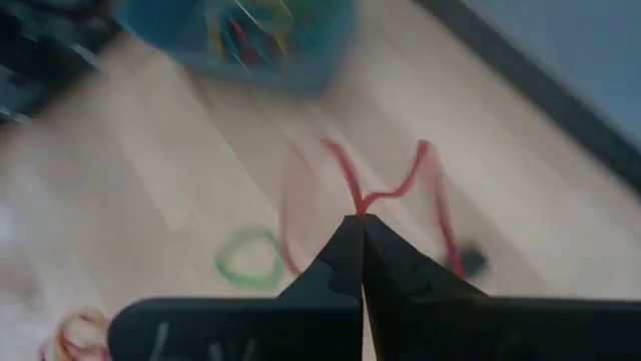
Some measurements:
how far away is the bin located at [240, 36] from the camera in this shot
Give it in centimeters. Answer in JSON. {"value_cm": 32.3}
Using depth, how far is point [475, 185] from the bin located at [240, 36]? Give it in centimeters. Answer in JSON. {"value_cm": 26.2}
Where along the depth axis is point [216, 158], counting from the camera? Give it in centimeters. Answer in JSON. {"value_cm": 31.9}
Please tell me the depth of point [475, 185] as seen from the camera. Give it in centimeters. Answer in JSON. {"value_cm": 27.9}
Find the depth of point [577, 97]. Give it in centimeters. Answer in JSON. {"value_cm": 27.1}
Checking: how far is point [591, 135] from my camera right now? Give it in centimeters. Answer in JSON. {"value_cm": 27.1}
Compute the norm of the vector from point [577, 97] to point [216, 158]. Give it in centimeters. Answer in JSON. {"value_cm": 32.5}
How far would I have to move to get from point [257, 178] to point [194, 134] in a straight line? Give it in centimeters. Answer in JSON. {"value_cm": 8.4}
